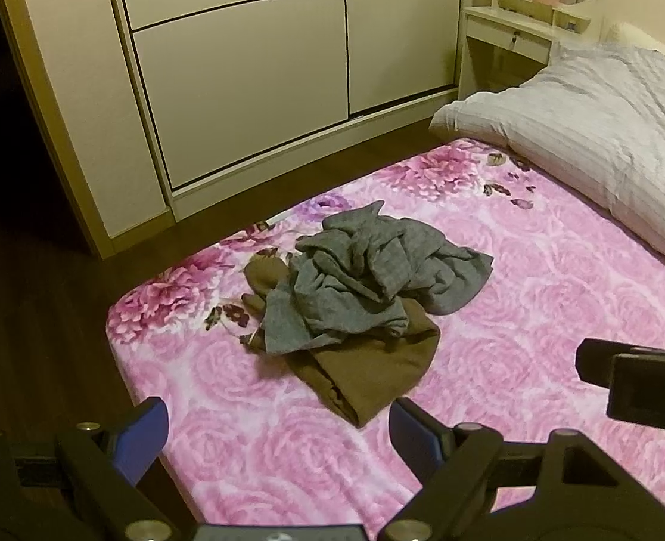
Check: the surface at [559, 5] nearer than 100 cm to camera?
No
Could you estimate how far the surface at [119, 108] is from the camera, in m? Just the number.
1.225
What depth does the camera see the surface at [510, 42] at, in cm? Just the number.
162.1
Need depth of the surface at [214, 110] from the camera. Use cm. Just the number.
144.9
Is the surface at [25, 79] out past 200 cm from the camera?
No
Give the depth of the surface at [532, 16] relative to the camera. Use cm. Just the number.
165.7
